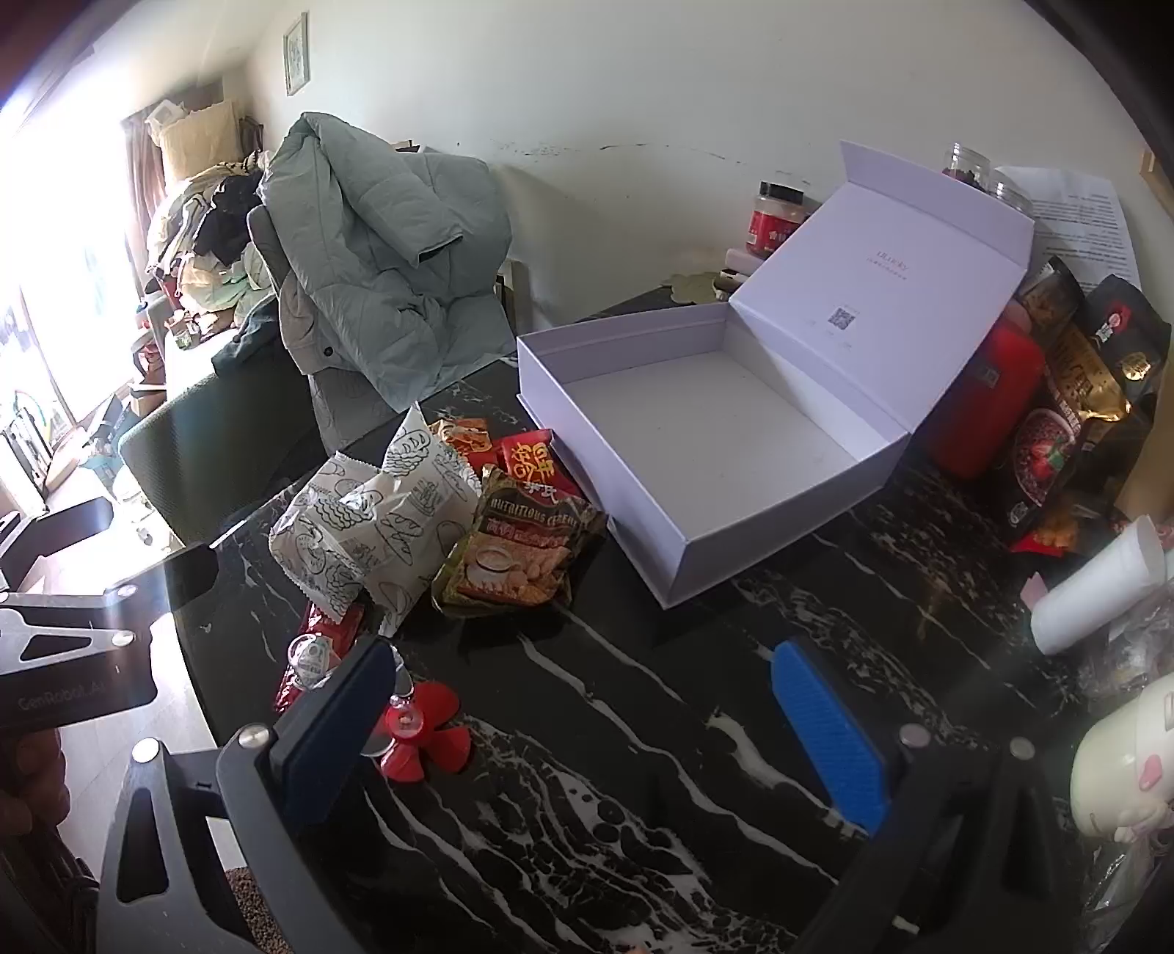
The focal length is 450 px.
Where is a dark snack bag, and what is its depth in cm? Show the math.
Position in the image: (519, 548)
Edges: (489, 613), (552, 486)
Apparent size = sqrt((552 - 489)**2 + (613 - 486)**2) = 142 px
True size ~ 7.7 cm
Distance from the camera = focal length * true size / apparent size = 450 * 7.7 / 142 = 24.4 cm
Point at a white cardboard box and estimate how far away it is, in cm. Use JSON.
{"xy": [723, 428], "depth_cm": 34.7}
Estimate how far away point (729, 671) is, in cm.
21.9
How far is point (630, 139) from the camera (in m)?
0.549
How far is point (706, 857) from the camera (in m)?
0.154
